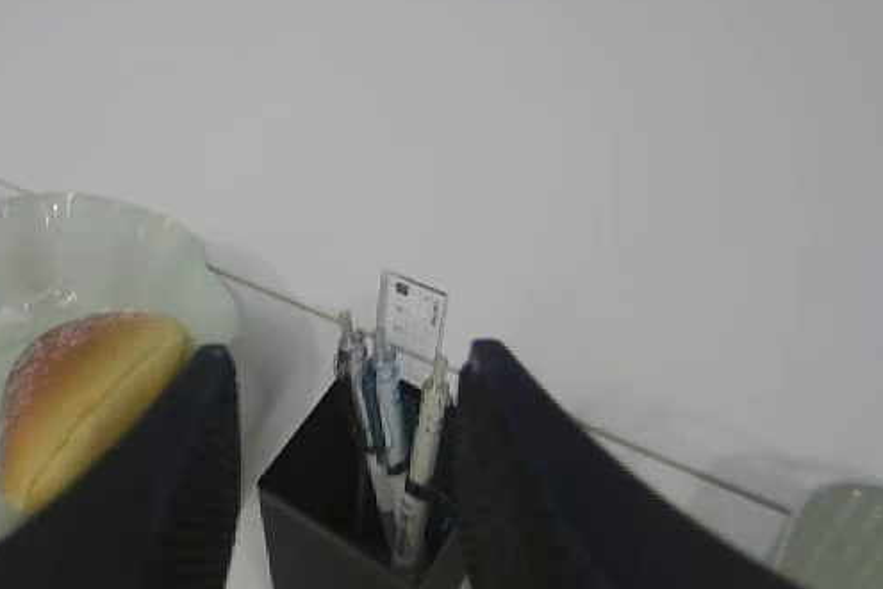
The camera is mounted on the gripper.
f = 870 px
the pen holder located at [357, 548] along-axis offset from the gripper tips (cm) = 14.0
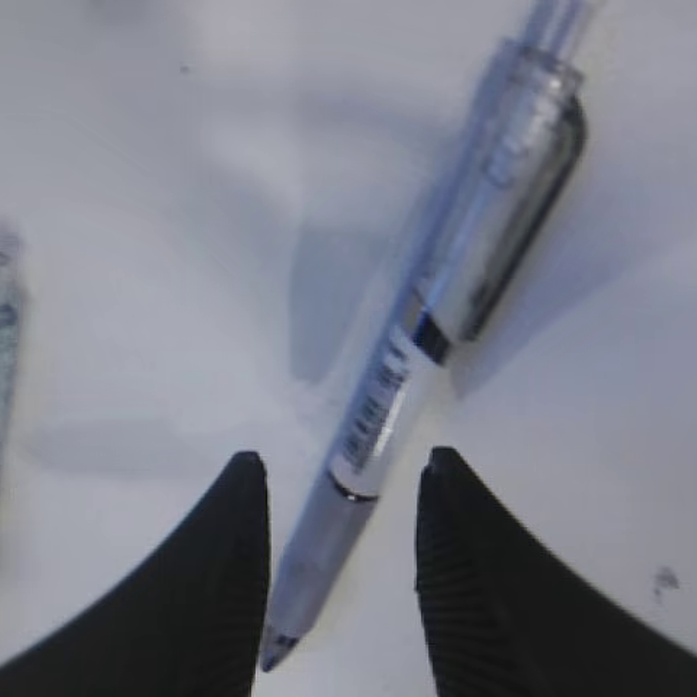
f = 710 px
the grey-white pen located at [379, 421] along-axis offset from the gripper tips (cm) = 1.1
